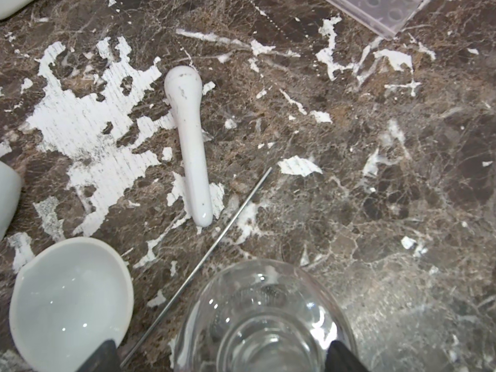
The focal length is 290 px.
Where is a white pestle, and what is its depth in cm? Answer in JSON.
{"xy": [183, 80], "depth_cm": 18.0}
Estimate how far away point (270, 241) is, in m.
0.179
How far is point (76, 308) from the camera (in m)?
0.158
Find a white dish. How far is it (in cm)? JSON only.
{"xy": [72, 299], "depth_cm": 15.8}
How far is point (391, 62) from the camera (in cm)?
20.6
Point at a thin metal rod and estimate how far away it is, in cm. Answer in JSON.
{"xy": [268, 171], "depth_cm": 18.9}
